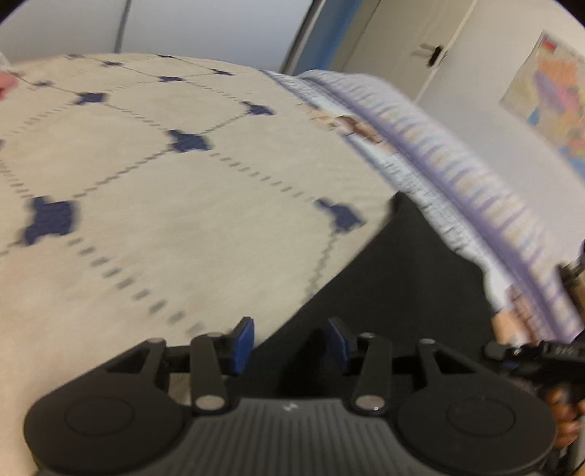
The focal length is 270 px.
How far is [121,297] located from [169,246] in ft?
0.19

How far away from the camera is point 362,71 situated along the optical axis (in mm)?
1769

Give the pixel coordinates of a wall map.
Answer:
(548, 81)

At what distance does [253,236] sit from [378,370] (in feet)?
0.60

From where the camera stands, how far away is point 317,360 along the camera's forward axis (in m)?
0.16

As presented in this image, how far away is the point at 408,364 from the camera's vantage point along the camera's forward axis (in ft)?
0.30

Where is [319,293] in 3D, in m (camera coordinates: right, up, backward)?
(0.021, -0.025, -0.195)

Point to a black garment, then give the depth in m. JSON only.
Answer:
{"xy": [410, 293], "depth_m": 0.230}

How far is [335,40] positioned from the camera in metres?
2.17

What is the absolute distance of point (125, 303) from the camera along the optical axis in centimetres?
15.3

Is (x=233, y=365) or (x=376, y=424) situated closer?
(x=376, y=424)

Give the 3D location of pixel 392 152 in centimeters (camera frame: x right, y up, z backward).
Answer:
(24.5, 25.4, -59.5)

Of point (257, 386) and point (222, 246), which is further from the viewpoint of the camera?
point (222, 246)

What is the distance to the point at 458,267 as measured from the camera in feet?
1.00

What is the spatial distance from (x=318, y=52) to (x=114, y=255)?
10.685ft

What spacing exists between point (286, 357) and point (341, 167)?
33.7 cm

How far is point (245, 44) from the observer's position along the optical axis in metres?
1.02

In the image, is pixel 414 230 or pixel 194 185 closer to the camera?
pixel 194 185

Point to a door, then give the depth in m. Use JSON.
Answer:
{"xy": [421, 48], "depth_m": 1.308}

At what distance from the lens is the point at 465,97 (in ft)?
4.18
